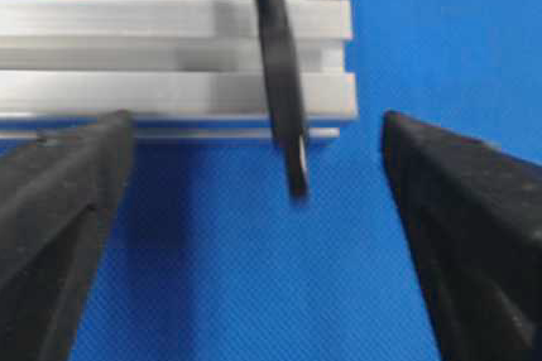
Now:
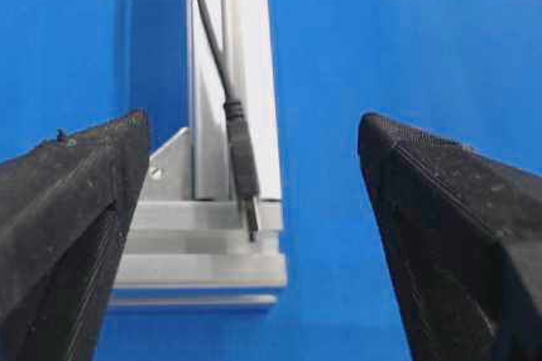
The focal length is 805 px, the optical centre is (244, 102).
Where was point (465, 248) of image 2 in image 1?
on the gripper
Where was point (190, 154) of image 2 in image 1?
out of view
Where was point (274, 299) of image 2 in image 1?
[337, 133]
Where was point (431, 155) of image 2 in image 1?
on the gripper
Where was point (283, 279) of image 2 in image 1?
[351, 110]
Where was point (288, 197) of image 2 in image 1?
out of view
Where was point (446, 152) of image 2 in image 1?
on the gripper
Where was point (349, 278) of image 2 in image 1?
[439, 104]
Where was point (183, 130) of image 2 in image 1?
out of view
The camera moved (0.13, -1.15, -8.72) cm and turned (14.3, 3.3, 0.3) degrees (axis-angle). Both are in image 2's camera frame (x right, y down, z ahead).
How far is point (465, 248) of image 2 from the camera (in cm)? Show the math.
In image 1: it moves with the camera, so can't triangulate
Estimated depth ~ 9.3 cm
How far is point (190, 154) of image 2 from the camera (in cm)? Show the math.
In image 1: out of view, so can't triangulate
Estimated depth ~ 29.5 cm
